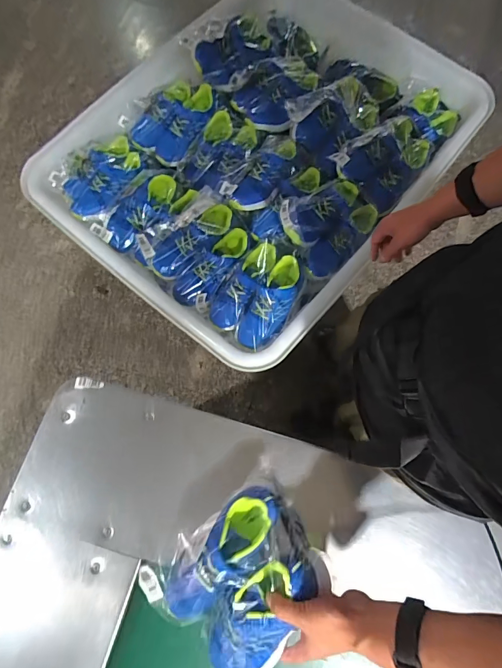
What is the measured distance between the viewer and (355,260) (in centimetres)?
79.0

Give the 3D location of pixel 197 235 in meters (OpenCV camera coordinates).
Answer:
(-0.111, -0.208, 0.785)

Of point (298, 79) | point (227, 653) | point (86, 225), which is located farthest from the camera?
point (298, 79)

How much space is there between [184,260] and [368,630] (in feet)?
2.223

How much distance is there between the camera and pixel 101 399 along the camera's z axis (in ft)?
2.167

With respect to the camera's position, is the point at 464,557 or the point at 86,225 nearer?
the point at 464,557

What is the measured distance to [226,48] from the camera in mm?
944

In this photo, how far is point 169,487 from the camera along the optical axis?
615 mm

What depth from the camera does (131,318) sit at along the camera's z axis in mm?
1463

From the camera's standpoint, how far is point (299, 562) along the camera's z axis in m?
0.475

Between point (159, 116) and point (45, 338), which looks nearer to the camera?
point (159, 116)

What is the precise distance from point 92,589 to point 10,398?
3.300 feet

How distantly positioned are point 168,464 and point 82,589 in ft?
0.748

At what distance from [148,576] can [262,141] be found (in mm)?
918

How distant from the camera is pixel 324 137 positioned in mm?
891

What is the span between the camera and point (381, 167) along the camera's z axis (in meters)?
0.861

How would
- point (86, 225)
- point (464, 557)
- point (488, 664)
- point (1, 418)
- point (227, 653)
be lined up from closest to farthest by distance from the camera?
point (488, 664), point (227, 653), point (464, 557), point (86, 225), point (1, 418)

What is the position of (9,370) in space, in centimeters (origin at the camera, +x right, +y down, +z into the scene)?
(-87.8, 13.3, 139.7)

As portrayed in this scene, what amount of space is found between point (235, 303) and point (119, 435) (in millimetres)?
334

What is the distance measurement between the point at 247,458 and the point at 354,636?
11.13 inches

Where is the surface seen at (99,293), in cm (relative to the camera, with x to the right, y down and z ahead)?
(-58.0, -15.6, 145.7)

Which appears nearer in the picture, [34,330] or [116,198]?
[116,198]

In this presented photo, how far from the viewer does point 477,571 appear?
55.9 cm
